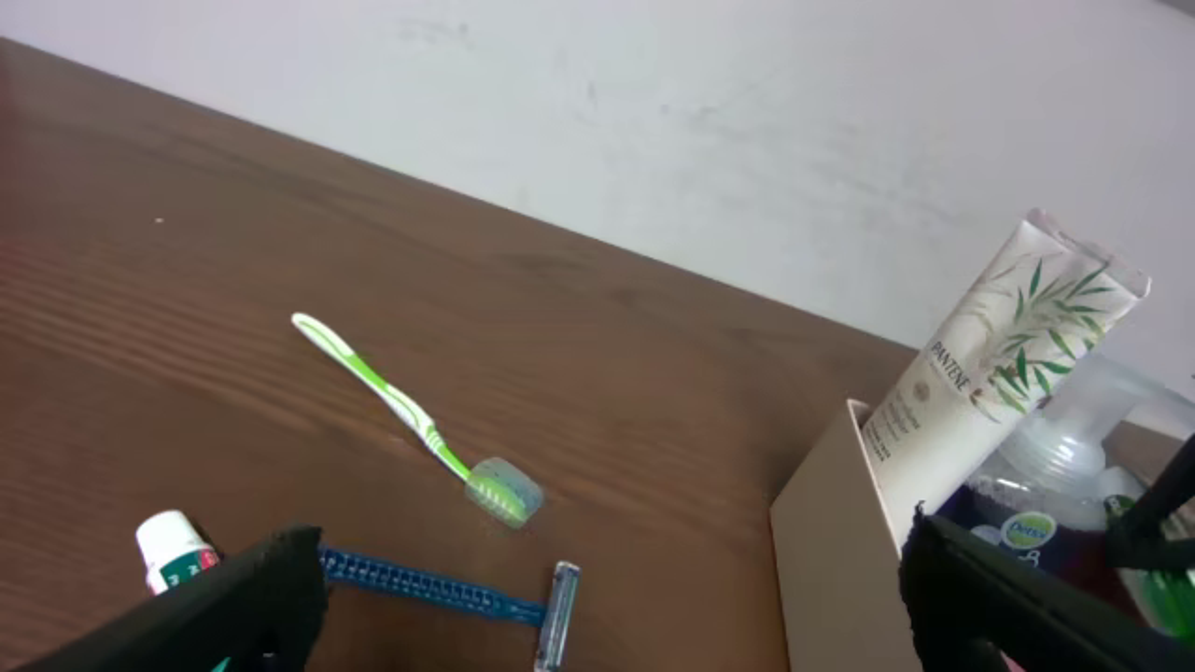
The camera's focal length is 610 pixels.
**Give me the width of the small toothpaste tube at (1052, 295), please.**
1.9 in

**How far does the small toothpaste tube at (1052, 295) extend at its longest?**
4.9 in

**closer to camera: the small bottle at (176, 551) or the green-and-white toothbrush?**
the small bottle

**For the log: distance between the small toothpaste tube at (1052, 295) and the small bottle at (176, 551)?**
13.4 in

